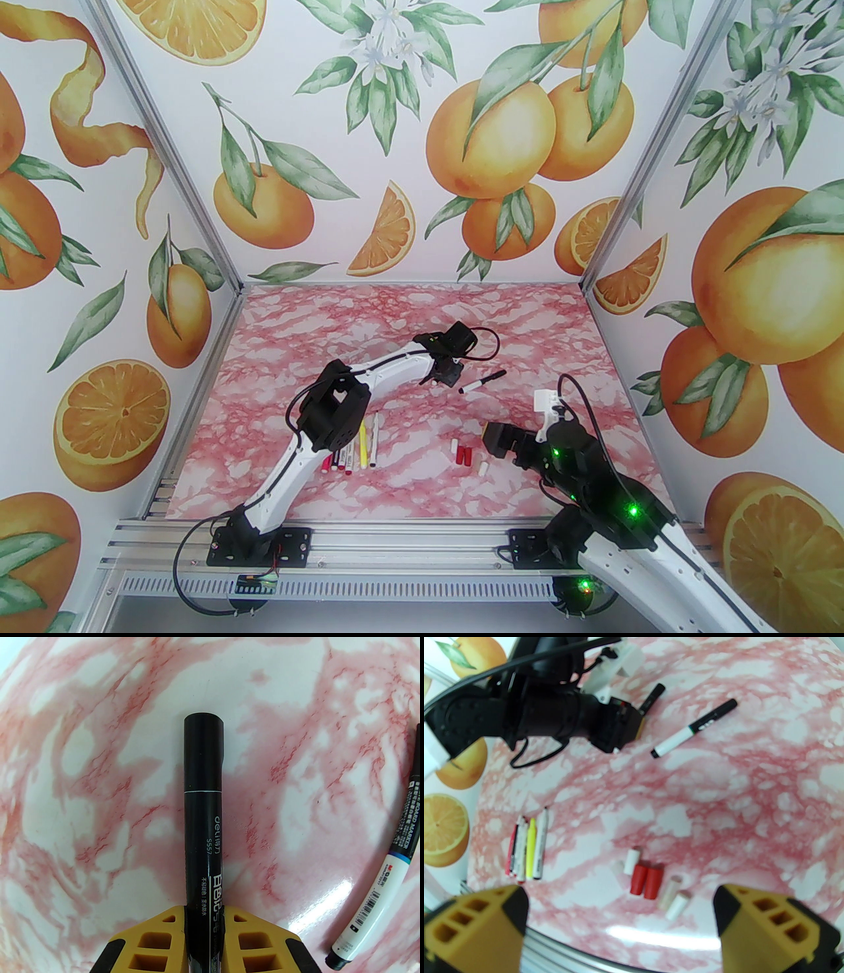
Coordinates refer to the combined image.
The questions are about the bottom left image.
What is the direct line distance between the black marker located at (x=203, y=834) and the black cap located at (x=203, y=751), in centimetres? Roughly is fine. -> 3 centimetres.
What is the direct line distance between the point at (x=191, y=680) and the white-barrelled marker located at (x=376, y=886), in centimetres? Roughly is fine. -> 13 centimetres.
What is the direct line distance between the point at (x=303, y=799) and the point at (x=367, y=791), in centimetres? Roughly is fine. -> 4 centimetres.
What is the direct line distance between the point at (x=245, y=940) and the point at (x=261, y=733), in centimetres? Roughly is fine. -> 9 centimetres.
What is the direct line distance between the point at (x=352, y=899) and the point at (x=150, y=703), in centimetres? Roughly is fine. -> 14 centimetres.
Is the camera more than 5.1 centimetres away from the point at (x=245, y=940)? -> Yes.
